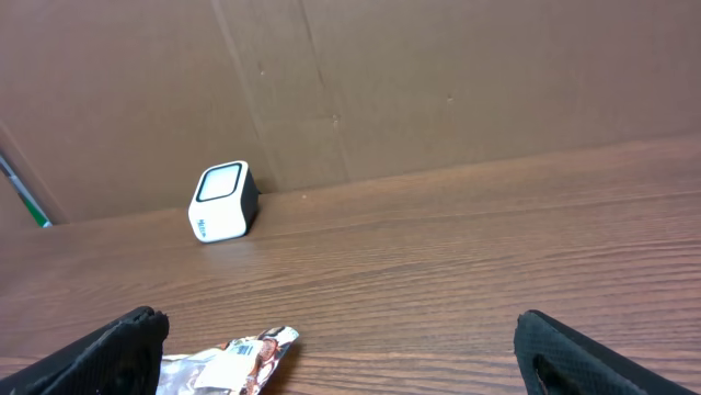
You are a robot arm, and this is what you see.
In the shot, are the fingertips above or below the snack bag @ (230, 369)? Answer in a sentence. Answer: The fingertips appear above the snack bag @ (230, 369) in the shot.
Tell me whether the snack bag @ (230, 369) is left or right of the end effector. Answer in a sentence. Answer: Pretty sure it's left.
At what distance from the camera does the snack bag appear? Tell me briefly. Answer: Close to 0.288 metres.
